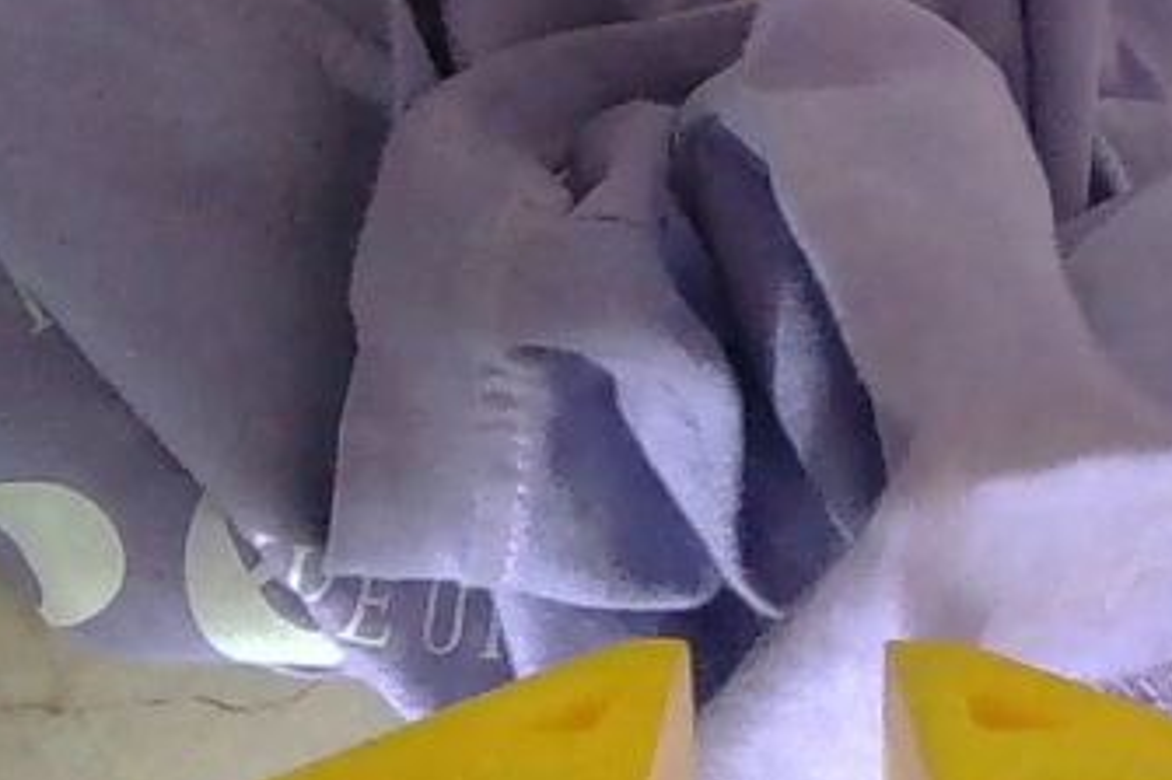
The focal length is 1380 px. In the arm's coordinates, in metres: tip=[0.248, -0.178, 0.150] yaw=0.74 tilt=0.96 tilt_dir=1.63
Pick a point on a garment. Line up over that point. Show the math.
Garment: at (257, 155)
Spot straight below the gripper: (197, 627)
Offset right in the picture ≈ -0.003 m
Offset up in the picture ≈ 0.059 m
Picture right, in the arm's axes = (cos(yaw), sin(yaw)) = (cos(0.74), sin(0.74)) = (0.738, 0.674)
Picture up, in the arm's axes = (-sin(yaw), cos(yaw)) = (-0.674, 0.738)
Move = offset right * picture right + offset up * picture up = -0.003 * (0.738, 0.674) + 0.059 * (-0.674, 0.738) = (-0.042, 0.042) m
Goal = tip + move = (0.248, -0.178) + (-0.042, 0.042) = (0.206, -0.136) m
Distance to move = sqrt((-0.042)^2 + 0.042^2) = 0.059 m
Lined up to begin with (within 0.02 m)? 0.059 >= 0.02, so no
